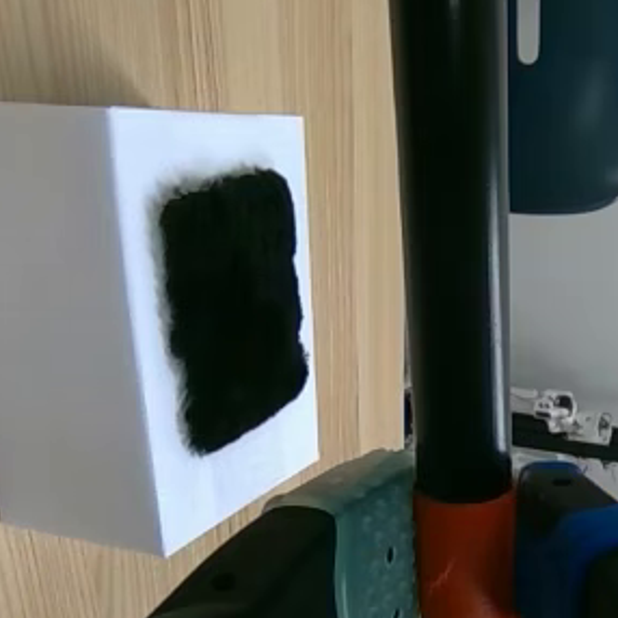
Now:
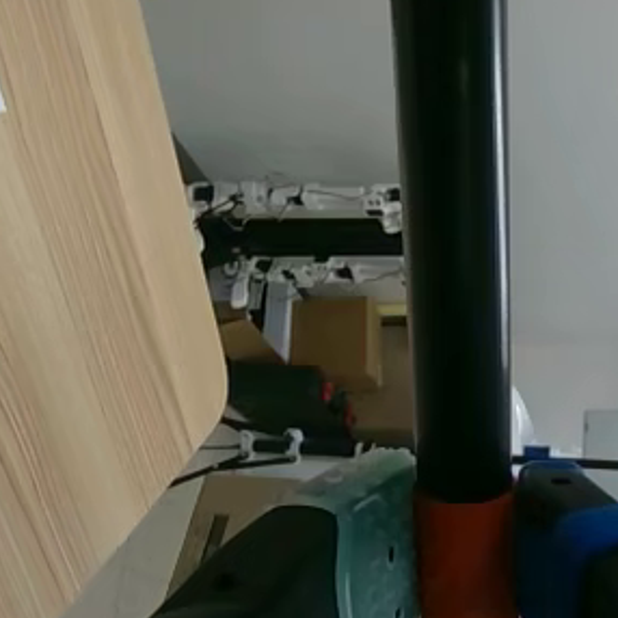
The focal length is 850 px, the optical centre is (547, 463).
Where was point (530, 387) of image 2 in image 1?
out of view
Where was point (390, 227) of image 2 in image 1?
[553, 428]
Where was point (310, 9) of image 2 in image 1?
[516, 243]
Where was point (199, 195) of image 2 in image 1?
hidden
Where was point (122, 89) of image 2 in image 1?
[376, 380]
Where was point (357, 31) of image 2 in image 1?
[553, 264]
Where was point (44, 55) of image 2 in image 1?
[332, 367]
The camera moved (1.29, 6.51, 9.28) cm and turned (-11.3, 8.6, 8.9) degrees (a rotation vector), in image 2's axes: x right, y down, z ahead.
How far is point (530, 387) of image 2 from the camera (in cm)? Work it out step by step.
Same point in image 1: out of view, so can't triangulate
Depth by eye: about 281.3 cm
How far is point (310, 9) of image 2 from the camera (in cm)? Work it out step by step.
Same point in image 1: (516, 243)
Lens distortion: too large to triangulate
Depth by eye: about 149.8 cm
